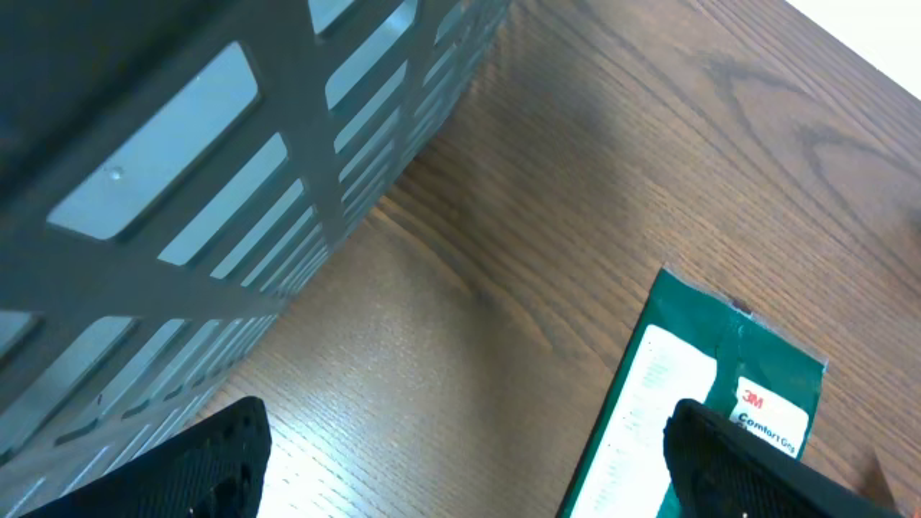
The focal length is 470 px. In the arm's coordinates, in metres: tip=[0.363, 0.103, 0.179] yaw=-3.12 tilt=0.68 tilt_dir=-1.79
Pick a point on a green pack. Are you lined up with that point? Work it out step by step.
Green pack: at (705, 354)
Where the gripper would land, going straight down: (401, 379)
Gap right in the picture ≈ 0.196 m
Gap up in the picture ≈ 0.017 m
Picture right, in the arm's axes = (cos(yaw), sin(yaw)) = (cos(-3.12), sin(-3.12)) = (-1.000, -0.022)
Picture up, in the arm's axes = (-sin(yaw), cos(yaw)) = (0.022, -1.000)
Move = gap right · picture right + gap up · picture up = 0.196 · (-1.000, -0.022) + 0.017 · (0.022, -1.000) = (-0.196, -0.021) m
Target = tip + move = (0.363, 0.103) + (-0.196, -0.021) = (0.167, 0.082) m
Length of the move = √((-0.196)² + (-0.021)²) = 0.197 m
Lined up (within 0.02 m)? 0.197 ≥ 0.02, so no
